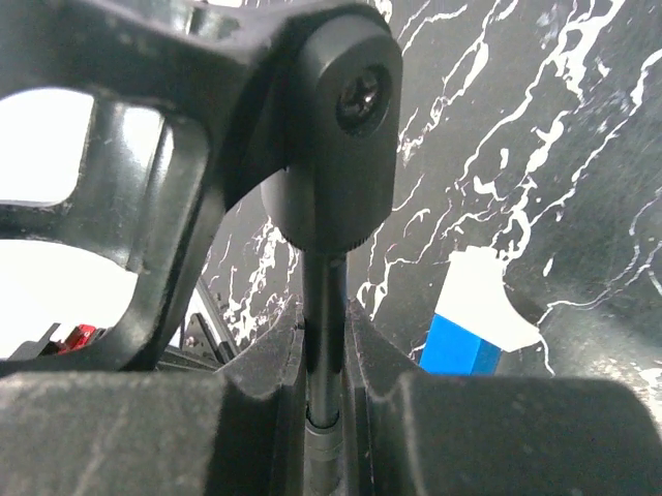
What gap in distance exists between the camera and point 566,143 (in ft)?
0.71

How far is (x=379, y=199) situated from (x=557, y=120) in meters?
0.19

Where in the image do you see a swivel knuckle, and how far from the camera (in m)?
[333, 156], 0.069 m

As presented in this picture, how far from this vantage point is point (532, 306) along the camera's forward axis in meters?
0.23

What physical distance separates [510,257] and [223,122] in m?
0.22

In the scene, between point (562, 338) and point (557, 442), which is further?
point (562, 338)

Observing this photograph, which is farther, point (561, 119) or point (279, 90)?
point (561, 119)

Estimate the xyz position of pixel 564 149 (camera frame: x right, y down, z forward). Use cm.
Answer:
(12.6, -5.6, 21.8)

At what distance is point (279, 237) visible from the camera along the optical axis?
1.362 feet

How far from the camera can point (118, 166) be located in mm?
59

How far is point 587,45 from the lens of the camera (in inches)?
8.26

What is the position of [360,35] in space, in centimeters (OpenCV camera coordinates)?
(0.5, -3.6, 6.7)

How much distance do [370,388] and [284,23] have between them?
0.06 m

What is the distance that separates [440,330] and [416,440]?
0.21m

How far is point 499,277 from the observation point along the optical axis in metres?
0.24

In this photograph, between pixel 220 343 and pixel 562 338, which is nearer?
pixel 562 338

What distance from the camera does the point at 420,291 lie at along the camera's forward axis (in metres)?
0.29

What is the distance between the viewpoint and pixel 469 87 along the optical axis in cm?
26.0
